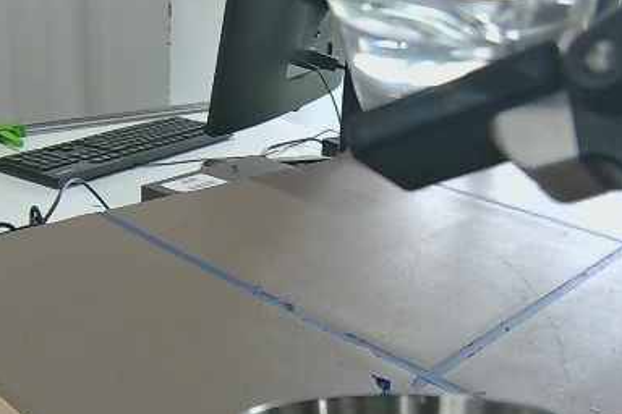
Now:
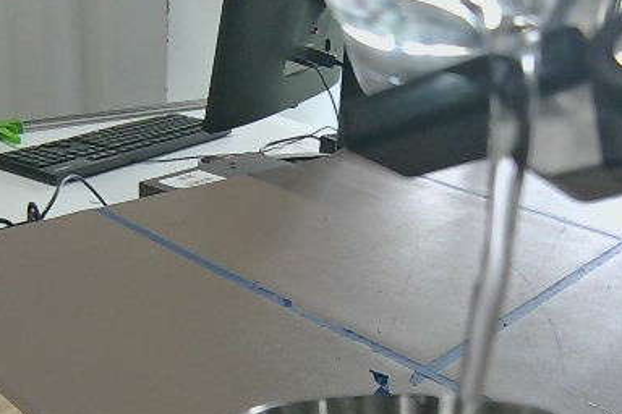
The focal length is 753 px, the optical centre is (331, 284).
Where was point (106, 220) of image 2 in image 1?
[108, 224]
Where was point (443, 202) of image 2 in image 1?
[444, 206]
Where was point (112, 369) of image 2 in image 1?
[114, 374]
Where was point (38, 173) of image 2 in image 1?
[40, 177]
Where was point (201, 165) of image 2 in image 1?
[204, 169]
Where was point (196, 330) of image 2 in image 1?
[199, 335]
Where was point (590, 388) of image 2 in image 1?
[593, 393]
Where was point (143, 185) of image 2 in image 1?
[145, 188]
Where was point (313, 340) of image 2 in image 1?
[315, 344]
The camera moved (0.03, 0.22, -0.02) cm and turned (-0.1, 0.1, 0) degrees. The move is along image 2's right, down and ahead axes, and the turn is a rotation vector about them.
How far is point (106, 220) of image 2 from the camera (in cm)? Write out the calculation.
Same point in image 1: (108, 224)
Lens distortion: small
With the camera's turn undone = (108, 224) rotated by (0.1, -0.1, 0) degrees = (107, 223)
Shift in y = 223 - 220 = 3 px, too small to triangulate
Depth by eye ≈ 72.5 cm
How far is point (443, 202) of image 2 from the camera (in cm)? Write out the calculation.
Same point in image 1: (444, 206)
Lens distortion: small
With the camera's turn undone = (444, 206) rotated by (0.1, -0.1, 0) degrees = (443, 205)
Shift in y = 205 - 202 = 3 px, too small to triangulate
Depth by eye ≈ 88.0 cm
